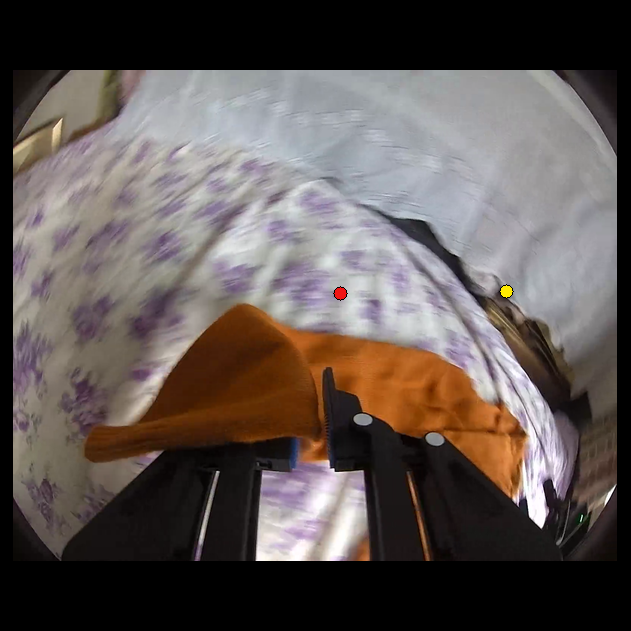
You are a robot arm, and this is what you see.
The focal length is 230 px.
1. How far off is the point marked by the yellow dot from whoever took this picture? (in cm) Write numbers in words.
Forty-two centimetres
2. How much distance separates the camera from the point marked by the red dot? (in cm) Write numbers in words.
Twenty-four centimetres
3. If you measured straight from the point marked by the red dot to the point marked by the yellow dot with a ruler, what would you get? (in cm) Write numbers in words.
Forty-nine centimetres
